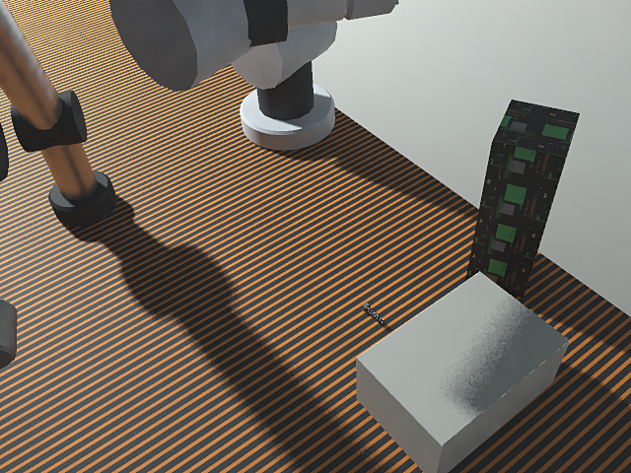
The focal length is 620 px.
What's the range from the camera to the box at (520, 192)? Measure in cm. 59.6 centimeters
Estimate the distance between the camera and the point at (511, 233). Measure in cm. 63.5 centimeters
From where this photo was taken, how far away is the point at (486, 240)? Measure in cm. 65.8 centimeters
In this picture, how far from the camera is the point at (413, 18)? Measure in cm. 121.4 centimeters
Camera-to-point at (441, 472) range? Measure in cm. 54.3 centimeters
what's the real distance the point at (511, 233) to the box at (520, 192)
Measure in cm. 5.5 centimeters
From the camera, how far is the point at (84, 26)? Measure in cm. 121.3 centimeters
